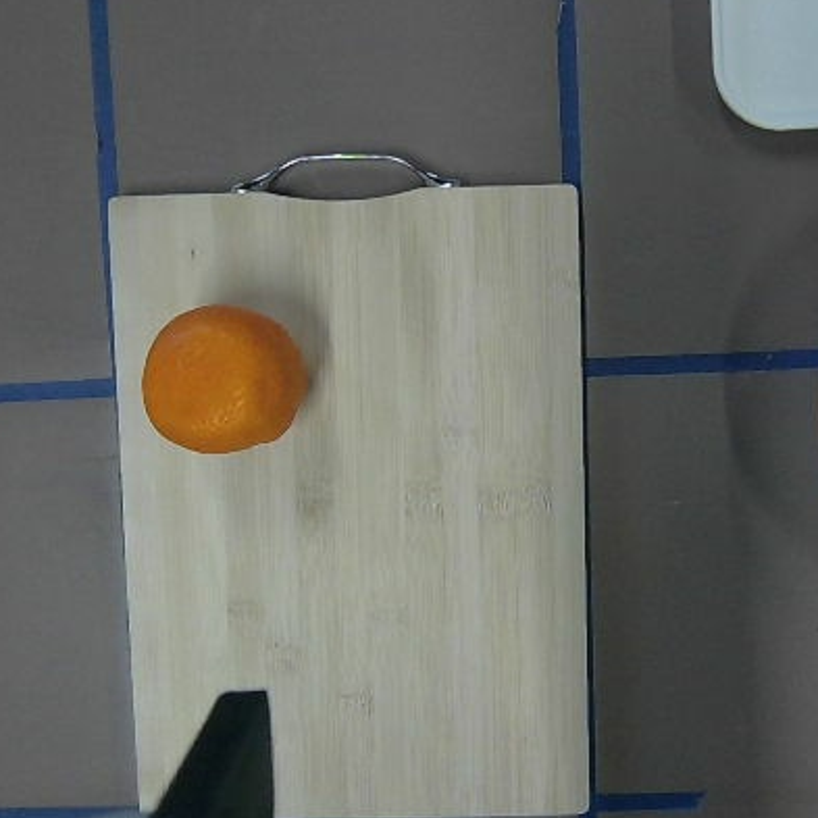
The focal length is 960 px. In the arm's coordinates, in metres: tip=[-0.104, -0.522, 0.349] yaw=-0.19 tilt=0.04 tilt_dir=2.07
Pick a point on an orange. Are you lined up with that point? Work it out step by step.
Orange: pixel (225, 379)
Spot straight below the gripper: (521, 434)
Gap right in the picture ≈ -0.136 m
Gap up in the picture ≈ 0.035 m
Picture right, in the arm's axes = (cos(yaw), sin(yaw)) = (cos(-0.19), sin(-0.19)) = (0.982, -0.189)
Picture up, in the arm's axes = (-sin(yaw), cos(yaw)) = (0.189, 0.982)
Move = gap right × picture right + gap up × picture up = -0.136 × (0.982, -0.189) + 0.035 × (0.189, 0.982) = (-0.127, 0.060) m
Target = tip + move = (-0.104, -0.522) + (-0.127, 0.060) = (-0.231, -0.462) m
Distance to move = √((-0.127)² + 0.060²) = 0.140 m
Lined up (within 0.02 m)? 0.140 ≥ 0.02, so no
